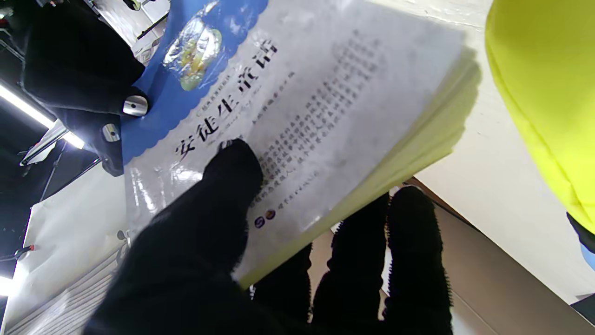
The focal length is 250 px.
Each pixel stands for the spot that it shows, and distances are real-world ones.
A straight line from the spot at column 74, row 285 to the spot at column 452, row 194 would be 80.2 cm long.
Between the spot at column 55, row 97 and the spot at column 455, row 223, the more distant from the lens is the spot at column 455, row 223.
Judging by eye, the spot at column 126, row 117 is 19.4 cm from the camera.
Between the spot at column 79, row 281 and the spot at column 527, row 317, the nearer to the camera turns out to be the spot at column 527, row 317.
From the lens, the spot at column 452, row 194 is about 39.5 cm away.
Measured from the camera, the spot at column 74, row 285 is 57.7 cm away.
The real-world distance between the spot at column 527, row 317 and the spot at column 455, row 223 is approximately 14.8 cm.
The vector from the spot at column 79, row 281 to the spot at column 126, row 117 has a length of 60.4 cm.
